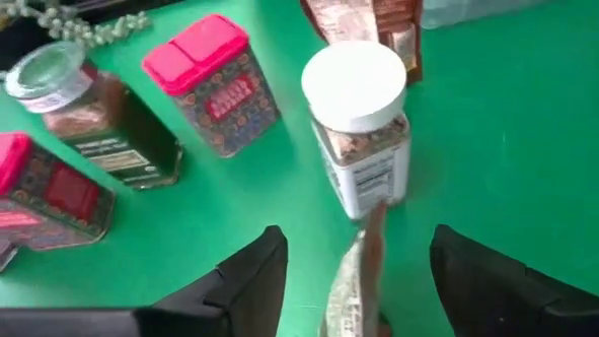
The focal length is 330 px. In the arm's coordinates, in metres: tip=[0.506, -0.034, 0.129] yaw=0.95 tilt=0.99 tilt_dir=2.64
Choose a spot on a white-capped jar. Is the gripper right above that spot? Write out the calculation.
White-capped jar: pixel (354, 121)
Spot straight below the gripper: (379, 320)
Gap right in the picture ≈ 0.003 m
Gap up in the picture ≈ 0.058 m
Picture right, in the arm's axes = (cos(yaw), sin(yaw)) = (cos(0.95), sin(0.95)) = (0.582, 0.813)
Picture up, in the arm's axes = (-sin(yaw), cos(yaw)) = (-0.813, 0.582)
Move = gap right * picture right + gap up * picture up = 0.003 * (0.582, 0.813) + 0.058 * (-0.813, 0.582) = (-0.045, 0.036) m
Goal = tip + move = (0.506, -0.034) + (-0.045, 0.036) = (0.461, 0.002) m
Distance to move = sqrt((-0.045)^2 + 0.036^2) = 0.058 m
Lined up (within 0.02 m)? 0.058 >= 0.02, so no
